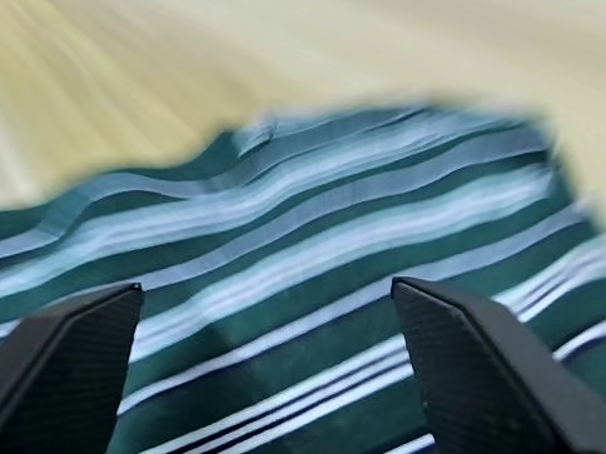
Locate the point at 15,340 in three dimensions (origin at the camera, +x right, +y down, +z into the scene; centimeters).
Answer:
(-4.9, 2.0, 6.2)

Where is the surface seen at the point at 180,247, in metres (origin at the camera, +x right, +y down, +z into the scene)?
(-0.048, 0.008, 0.145)

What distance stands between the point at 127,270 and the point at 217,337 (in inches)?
1.79

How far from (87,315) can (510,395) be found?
0.073m

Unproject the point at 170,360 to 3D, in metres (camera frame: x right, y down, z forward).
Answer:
(-0.044, 0.045, 0.122)

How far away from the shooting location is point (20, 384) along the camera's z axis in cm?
5.3

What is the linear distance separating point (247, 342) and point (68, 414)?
0.220 ft

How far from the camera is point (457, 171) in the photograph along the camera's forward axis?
0.531ft

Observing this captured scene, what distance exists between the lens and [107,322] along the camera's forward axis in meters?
0.076

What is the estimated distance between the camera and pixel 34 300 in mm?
137

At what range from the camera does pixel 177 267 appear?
5.59 inches

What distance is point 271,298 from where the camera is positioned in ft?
0.438

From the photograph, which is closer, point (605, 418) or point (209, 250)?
point (605, 418)

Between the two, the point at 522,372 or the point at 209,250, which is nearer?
the point at 522,372

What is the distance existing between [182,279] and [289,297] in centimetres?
4.2

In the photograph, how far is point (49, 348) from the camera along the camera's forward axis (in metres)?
0.058

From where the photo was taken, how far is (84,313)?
69 mm

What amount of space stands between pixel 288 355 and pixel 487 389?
0.072m

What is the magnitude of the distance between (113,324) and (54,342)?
0.020 metres

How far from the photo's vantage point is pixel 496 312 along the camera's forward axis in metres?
0.071

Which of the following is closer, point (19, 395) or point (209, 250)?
point (19, 395)
